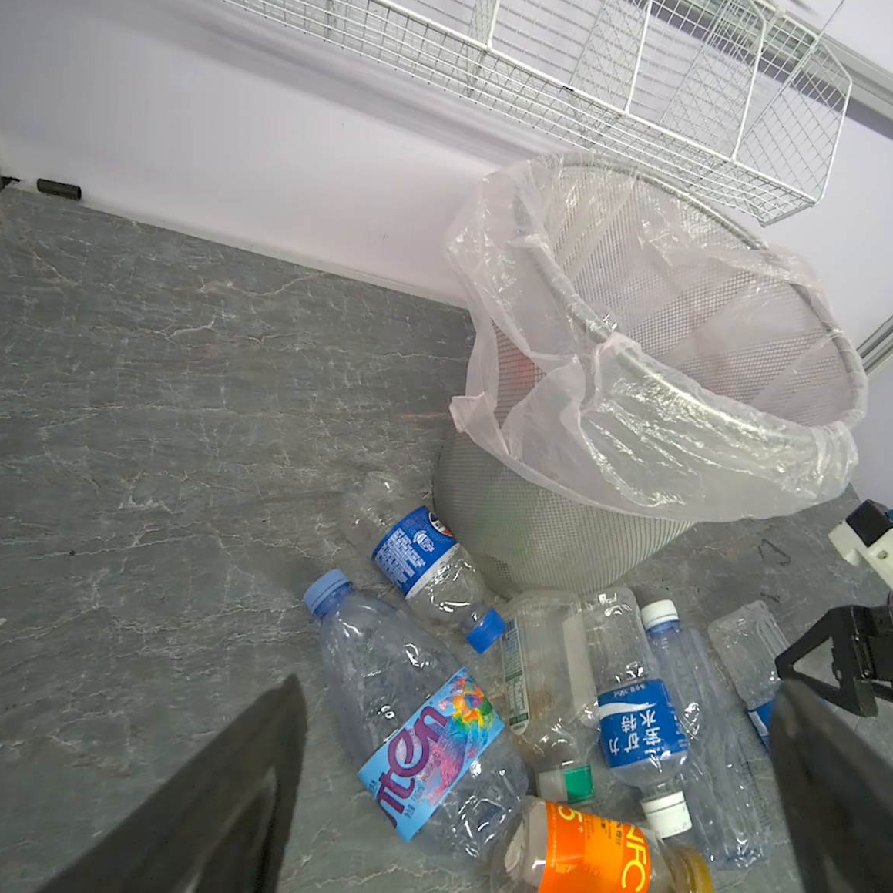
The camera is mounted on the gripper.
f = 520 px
From the camera, which is not to the right of the other, the blue-labelled bottle @ (645, 743) or the colourful-labelled bottle @ (387, 522)?
=> The colourful-labelled bottle.
Counting pixel columns from the left edge, does the colourful-labelled bottle @ (387, 522) sit in a lower-numbered column than the blue-labelled bottle @ (645, 743)?
=> Yes.
Suppose a haze effect is added that grows stronger toward the top of the picture; which of the colourful-labelled bottle @ (387, 522) or the blue-labelled bottle @ (645, 743) looks hazier?
=> The colourful-labelled bottle.
